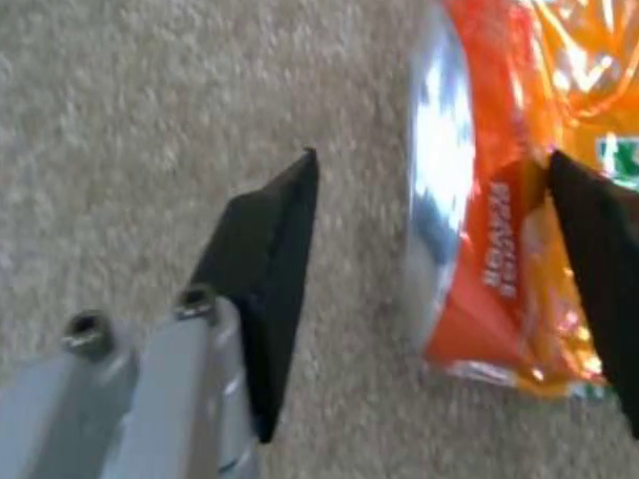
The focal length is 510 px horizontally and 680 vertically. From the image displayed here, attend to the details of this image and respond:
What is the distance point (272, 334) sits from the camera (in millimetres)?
94

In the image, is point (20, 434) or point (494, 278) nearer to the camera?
point (20, 434)

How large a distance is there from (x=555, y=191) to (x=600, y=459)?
72 mm

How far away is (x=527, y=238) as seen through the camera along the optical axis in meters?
0.128

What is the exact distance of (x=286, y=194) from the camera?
11.2 cm

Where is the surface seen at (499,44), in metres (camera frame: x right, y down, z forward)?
(0.048, -0.039, 0.129)

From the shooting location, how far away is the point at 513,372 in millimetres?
132

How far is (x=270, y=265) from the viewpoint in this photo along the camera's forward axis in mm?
95

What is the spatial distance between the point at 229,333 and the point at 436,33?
0.087 meters

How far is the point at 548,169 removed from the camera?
0.416 feet

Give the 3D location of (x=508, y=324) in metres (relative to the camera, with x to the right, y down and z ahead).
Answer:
(0.049, 0.016, 0.128)

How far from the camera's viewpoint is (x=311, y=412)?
16.3cm

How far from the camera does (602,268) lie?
0.098 m

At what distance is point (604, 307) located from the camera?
0.319 ft

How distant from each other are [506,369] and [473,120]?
0.165 feet

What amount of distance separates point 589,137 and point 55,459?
0.129 m

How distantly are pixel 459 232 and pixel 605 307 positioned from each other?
0.125 feet

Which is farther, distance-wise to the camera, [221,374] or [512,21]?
[512,21]

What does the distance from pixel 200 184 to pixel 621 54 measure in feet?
0.445

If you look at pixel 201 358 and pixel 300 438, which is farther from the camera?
pixel 300 438

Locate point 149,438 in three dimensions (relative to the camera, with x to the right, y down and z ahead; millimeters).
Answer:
(-20, 18, 67)
